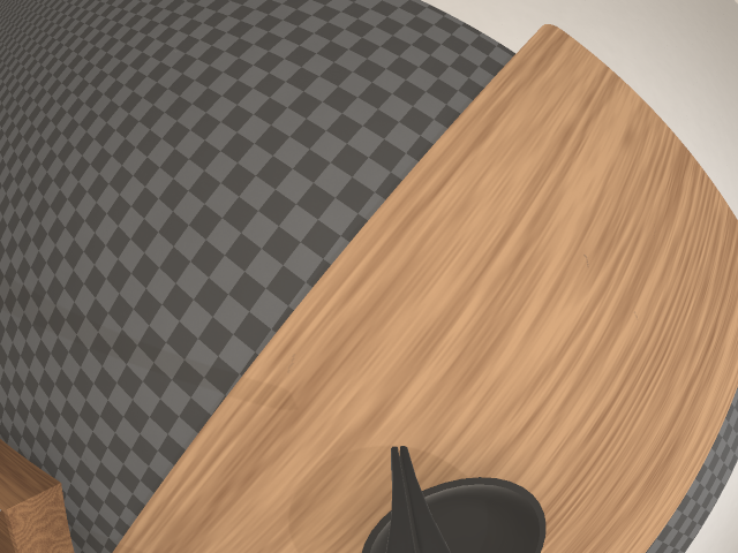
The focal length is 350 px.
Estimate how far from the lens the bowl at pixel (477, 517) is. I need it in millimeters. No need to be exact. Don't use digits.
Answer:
one hundred thirteen millimetres
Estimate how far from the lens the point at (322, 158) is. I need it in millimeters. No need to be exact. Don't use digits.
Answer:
one hundred thirty-four millimetres
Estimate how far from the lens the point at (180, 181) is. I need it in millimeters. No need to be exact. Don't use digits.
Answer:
one hundred thirty-one millimetres
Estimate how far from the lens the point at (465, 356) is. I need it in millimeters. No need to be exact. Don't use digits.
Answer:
one hundred twenty-five millimetres
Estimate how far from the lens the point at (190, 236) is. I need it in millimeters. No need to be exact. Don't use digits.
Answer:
one hundred twenty-nine millimetres
